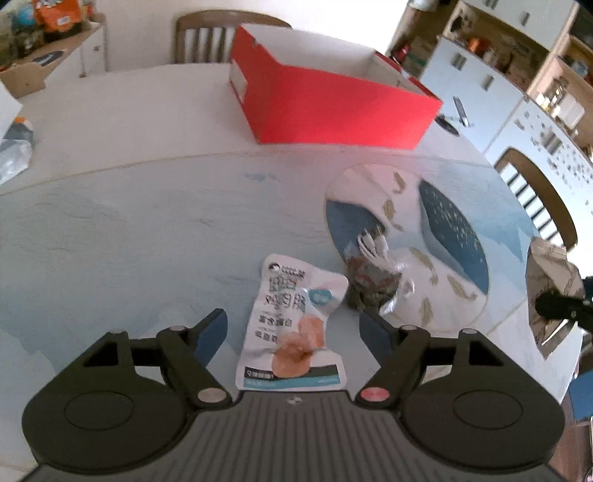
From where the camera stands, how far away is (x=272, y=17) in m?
0.813

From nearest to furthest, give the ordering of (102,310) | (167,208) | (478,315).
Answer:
(102,310) < (167,208) < (478,315)

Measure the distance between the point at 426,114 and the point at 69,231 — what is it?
18.96 inches

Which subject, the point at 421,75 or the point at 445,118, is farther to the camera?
the point at 421,75

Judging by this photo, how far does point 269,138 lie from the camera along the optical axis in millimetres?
322

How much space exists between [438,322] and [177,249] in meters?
0.255

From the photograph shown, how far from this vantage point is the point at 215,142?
0.309m

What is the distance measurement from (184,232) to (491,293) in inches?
14.41

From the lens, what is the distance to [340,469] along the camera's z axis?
0.122ft

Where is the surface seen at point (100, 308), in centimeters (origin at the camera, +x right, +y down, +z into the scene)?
(-14.9, 4.7, 17.3)

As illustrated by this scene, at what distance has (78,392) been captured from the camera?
0.047 metres

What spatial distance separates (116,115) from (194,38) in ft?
2.669

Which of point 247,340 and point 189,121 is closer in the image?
point 247,340

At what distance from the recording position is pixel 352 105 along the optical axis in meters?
0.309

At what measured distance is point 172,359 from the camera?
0.075 meters

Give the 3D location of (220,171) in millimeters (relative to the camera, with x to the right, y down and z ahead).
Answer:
(-78, -80, 282)

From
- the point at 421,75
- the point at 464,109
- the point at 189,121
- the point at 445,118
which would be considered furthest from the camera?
the point at 421,75

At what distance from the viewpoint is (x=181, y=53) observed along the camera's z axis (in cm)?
80.8

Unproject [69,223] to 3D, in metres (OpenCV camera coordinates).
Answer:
(-0.213, -0.023, 0.200)

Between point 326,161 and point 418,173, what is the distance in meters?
0.163

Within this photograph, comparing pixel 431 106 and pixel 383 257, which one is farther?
pixel 431 106

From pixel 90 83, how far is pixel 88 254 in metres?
0.396

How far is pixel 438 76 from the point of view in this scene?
195.5 centimetres
